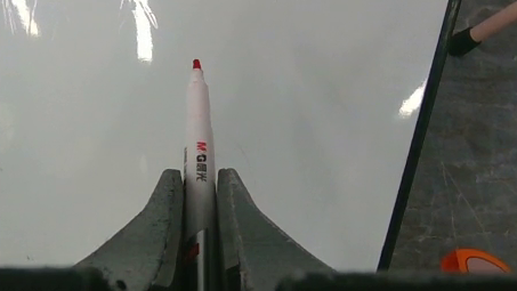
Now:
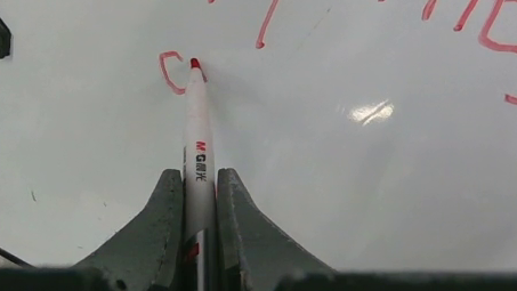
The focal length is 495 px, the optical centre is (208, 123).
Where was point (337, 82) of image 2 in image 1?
[3, 10]
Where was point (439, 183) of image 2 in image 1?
[86, 51]
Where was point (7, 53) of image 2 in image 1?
out of view
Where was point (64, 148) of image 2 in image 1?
out of view
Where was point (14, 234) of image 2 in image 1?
out of view
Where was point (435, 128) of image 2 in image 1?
[63, 15]
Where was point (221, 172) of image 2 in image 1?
on the gripper
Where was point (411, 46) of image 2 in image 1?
out of view
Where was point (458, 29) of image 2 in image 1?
out of view
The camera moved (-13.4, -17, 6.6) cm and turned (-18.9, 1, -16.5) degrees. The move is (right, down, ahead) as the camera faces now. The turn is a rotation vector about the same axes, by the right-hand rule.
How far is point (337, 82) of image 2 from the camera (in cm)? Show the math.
Match in image 1: (3, 10)
Lens distortion: small
Without the rotation = (3, 10) rotated by (18.9, -1, 16.5) degrees = (31, -252)
Parallax in y = -252 − 82 = -334 px
Pixels from centre = -252 − 123 = -375 px
Depth = (focal length × move down − pixels from centre × move ahead) / parallax = (495 × (-17) − (-375) × 6.6) / (-334) = (-8415 − (-2475)) / (-334) = -5940 / (-334) = 17.8 cm
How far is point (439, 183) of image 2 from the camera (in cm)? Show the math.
Match in image 1: (86, 51)
Lens distortion: small
Without the rotation = (86, 51) rotated by (18.9, -1, 16.5) degrees = (115, -169)
Parallax in y = -169 − 183 = -352 px
Pixels from centre = -169 − 123 = -292 px
Depth = (focal length × move down − pixels from centre × move ahead) / parallax = (495 × (-17) − (-292) × 6.6) / (-352) = (-8415 − (-1927.2)) / (-352) = -6487.8 / (-352) = 18.4 cm
